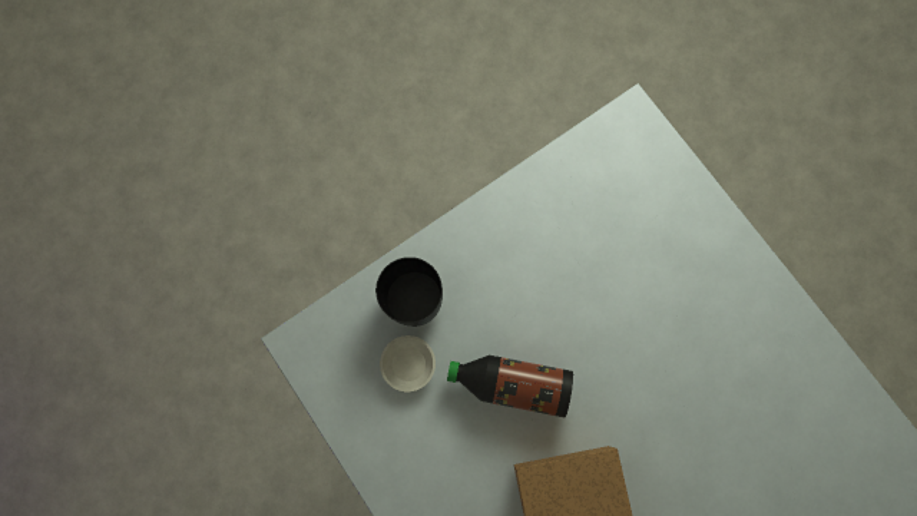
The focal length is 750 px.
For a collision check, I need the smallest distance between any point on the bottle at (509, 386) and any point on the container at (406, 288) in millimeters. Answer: 66 millimeters
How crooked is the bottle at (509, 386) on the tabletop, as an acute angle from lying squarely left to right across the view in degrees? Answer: 11°
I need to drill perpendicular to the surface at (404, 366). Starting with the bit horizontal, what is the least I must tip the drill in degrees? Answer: 90°
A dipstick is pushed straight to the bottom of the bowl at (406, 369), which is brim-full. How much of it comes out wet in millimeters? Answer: 17 millimeters
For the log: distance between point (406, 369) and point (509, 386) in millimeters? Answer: 166 millimeters
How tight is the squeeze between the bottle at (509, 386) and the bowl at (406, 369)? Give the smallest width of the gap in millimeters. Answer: 21 millimeters
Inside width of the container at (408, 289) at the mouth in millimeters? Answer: 92 millimeters
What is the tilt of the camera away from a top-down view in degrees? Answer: 12°
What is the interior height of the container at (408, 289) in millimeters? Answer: 89 millimeters
